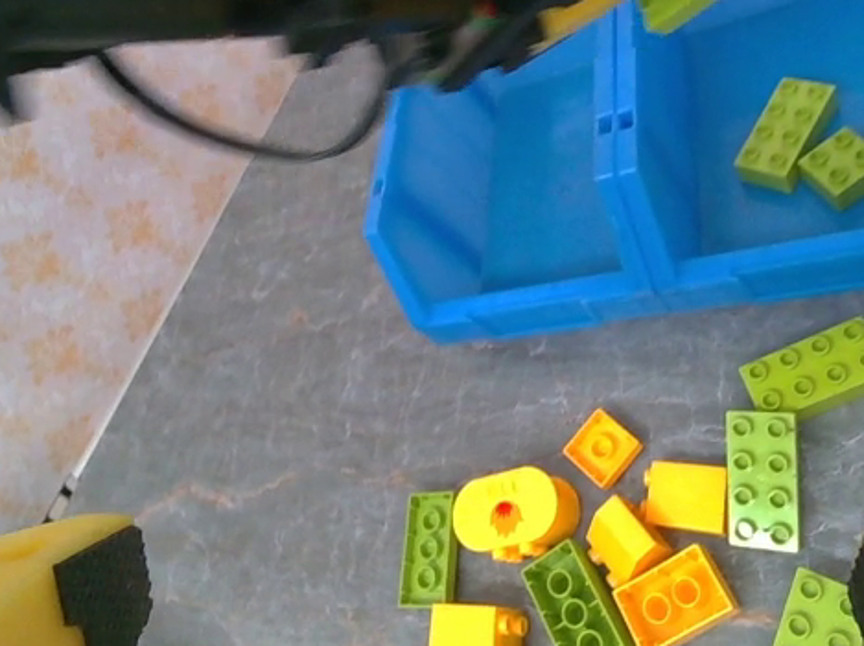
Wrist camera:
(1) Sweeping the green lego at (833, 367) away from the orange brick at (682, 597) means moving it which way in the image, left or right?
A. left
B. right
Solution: B
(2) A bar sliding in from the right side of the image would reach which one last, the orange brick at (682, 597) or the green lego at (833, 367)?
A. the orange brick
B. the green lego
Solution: A
